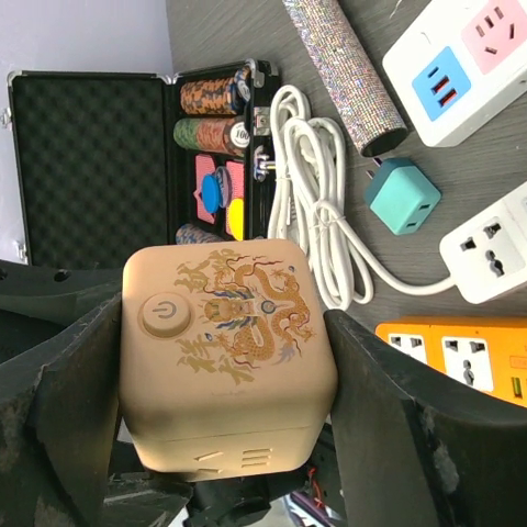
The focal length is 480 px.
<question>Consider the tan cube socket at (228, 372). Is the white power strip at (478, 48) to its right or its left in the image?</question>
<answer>right</answer>
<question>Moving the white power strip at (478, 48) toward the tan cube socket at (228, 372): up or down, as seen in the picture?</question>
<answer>down</answer>
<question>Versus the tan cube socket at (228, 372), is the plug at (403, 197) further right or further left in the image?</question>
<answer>right</answer>
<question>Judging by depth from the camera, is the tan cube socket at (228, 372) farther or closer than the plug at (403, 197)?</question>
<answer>closer</answer>
